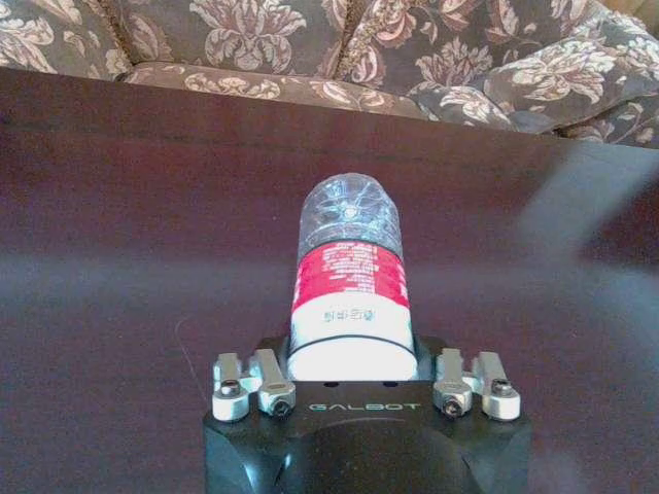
How much is the distance from point [62, 91] to point [161, 363]?
A) 26.5 centimetres
B) 14.4 centimetres

A

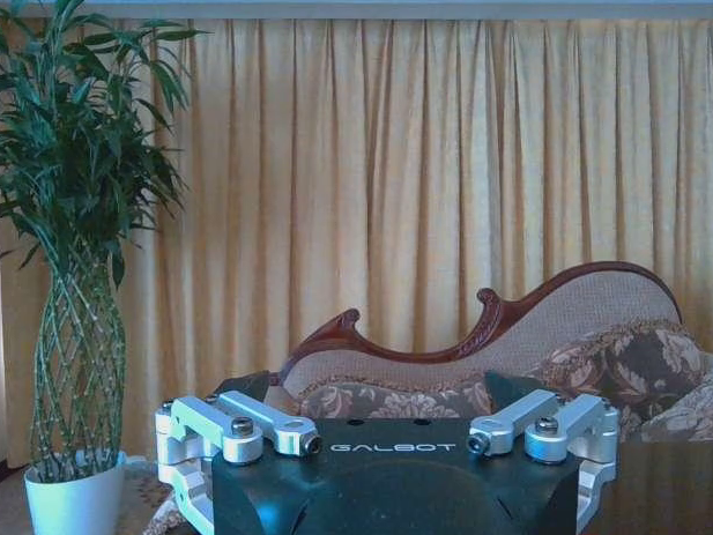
How much is the distance from point [461, 335] to point [463, 202]?
A) 35.7 centimetres
B) 69.1 centimetres

B

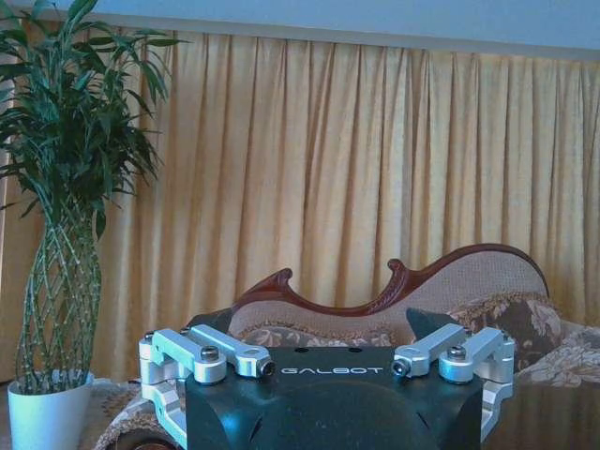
How much is the distance from point [425, 257] to point [320, 109]?
A) 70.5 centimetres
B) 41.5 centimetres
C) 119.8 centimetres
D) 24.4 centimetres

C

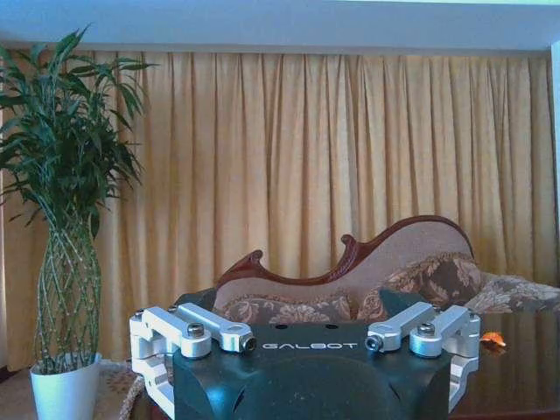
How much is the distance from point [488, 34] to point [120, 269]?
A) 301.7 centimetres
B) 438.1 centimetres

A

